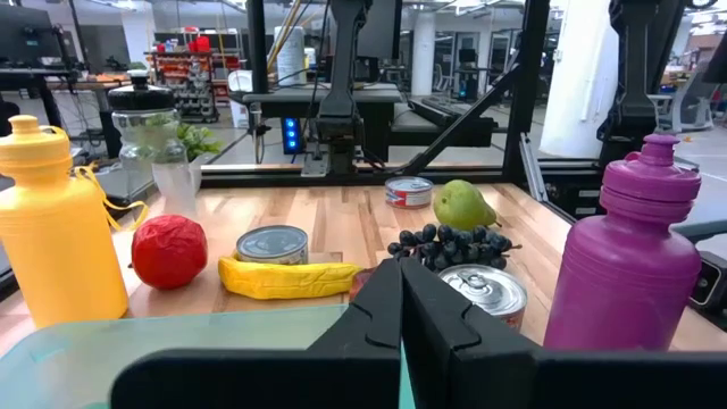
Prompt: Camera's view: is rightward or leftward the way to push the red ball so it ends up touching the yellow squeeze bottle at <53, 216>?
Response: leftward

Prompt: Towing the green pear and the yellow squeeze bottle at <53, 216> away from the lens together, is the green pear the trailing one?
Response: no

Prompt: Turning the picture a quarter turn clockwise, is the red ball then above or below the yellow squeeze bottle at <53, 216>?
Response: below

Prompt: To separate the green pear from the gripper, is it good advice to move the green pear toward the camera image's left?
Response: no

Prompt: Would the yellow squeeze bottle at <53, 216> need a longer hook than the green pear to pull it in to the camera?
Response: no

